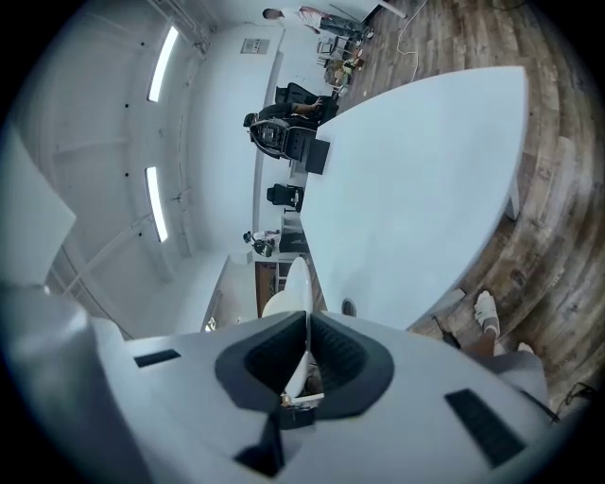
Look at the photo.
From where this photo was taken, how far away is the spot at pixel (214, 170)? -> 2.56 m
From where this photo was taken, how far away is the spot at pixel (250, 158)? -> 2.57 m
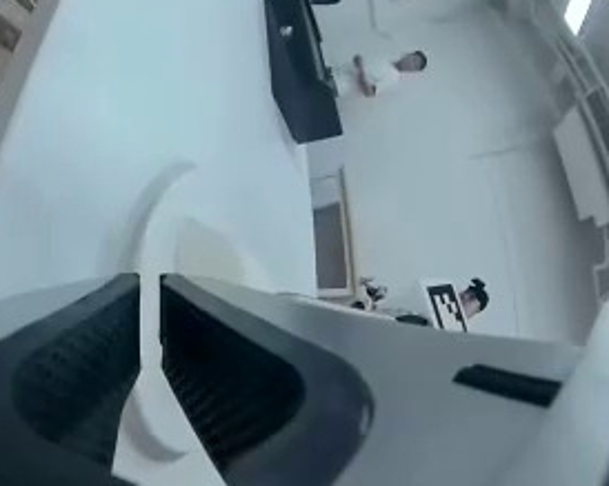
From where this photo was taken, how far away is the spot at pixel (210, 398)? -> 0.10 m
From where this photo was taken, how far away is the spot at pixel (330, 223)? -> 3.43 m
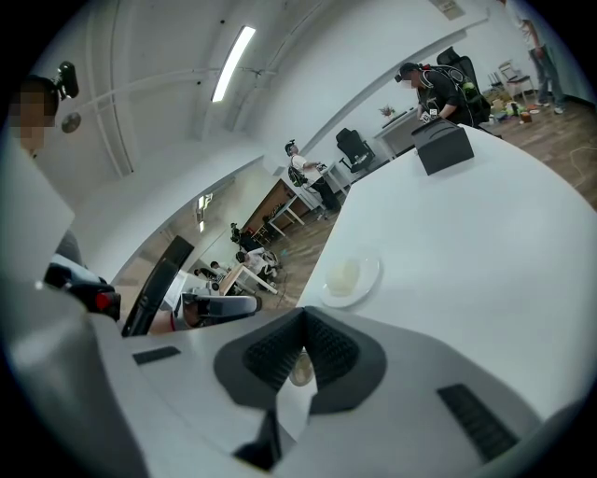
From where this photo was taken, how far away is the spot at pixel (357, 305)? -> 0.22 m
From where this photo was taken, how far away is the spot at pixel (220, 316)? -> 0.17 m
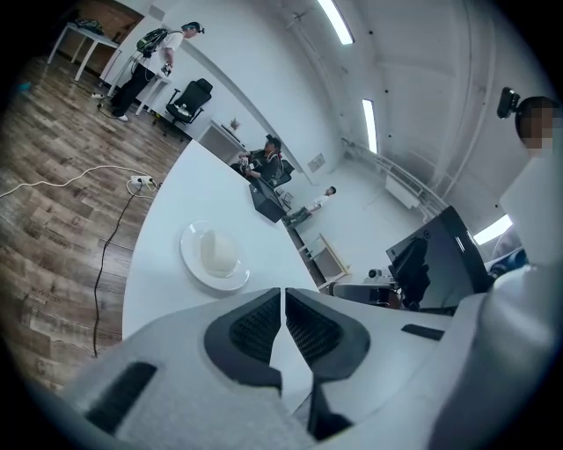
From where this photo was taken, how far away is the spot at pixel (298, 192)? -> 4.10 m
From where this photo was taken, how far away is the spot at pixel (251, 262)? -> 0.31 m
